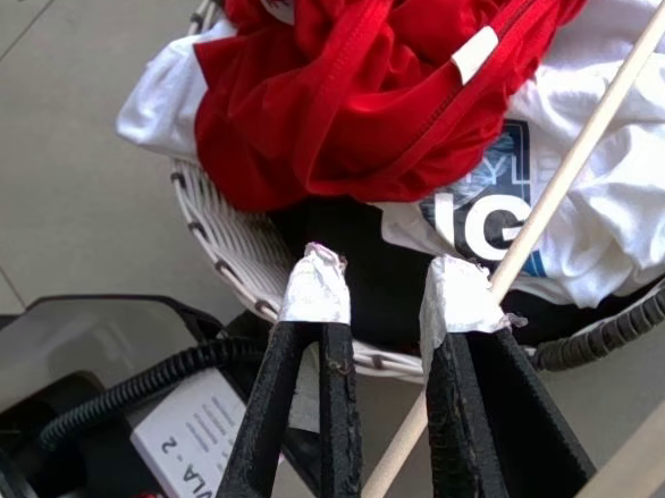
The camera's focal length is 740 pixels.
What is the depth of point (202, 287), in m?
0.874
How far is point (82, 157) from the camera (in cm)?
96.0
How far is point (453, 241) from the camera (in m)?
0.419
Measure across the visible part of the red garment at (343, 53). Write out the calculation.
Actual size ≈ 19.6 cm
Opposite edges: (196, 53), (543, 53)
Size in the image = 543 − 196 = 347 px
